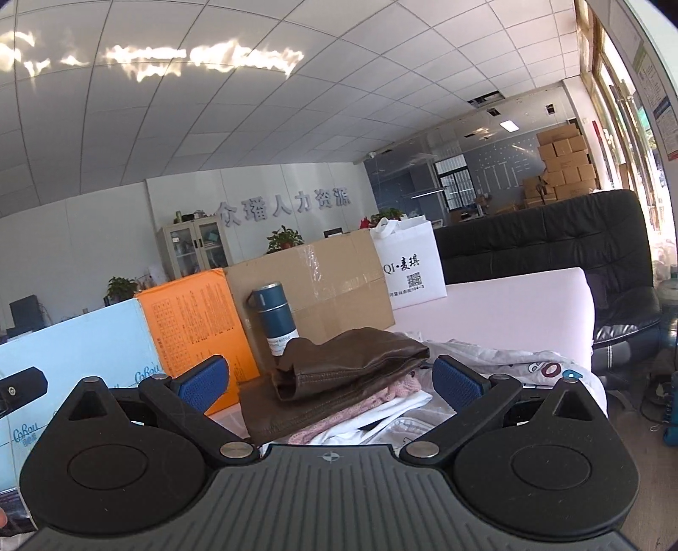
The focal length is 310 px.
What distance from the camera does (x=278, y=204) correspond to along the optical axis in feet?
16.021

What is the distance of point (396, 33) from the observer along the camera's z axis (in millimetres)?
2030

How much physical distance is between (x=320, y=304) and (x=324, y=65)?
8.559 ft

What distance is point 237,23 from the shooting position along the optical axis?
1509mm

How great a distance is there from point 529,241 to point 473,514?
1828 millimetres

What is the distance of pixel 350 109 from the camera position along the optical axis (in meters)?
3.550

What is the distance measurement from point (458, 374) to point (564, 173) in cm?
406.2

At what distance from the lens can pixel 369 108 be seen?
3.632 metres

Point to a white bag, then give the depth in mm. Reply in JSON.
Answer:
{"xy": [413, 262], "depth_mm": 925}

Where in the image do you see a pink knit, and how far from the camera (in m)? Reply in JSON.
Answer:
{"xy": [381, 396], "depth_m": 0.387}

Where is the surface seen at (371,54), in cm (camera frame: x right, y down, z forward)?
(39.1, -208.3, 233.5)

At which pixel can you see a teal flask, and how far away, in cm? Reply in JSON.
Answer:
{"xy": [275, 322], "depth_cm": 60.7}

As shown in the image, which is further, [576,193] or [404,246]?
[576,193]

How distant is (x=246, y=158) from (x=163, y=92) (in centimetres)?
228.5

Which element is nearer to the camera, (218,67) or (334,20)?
(334,20)

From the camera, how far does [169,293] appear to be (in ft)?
1.832

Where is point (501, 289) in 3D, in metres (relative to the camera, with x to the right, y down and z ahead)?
(0.492, 0.023, 0.813)

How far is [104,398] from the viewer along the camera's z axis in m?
0.066

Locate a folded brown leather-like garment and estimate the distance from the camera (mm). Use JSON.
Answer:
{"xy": [339, 377], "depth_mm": 352}

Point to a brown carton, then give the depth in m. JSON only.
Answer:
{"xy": [313, 288], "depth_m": 0.737}

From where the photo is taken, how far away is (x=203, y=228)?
3.754 meters

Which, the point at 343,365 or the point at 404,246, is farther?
the point at 404,246
